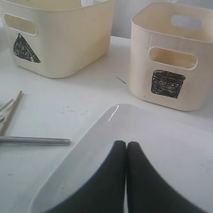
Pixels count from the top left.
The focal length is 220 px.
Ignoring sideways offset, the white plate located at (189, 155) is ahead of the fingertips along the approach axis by 18.0 cm.
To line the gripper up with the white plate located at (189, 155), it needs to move 9.8 cm right.
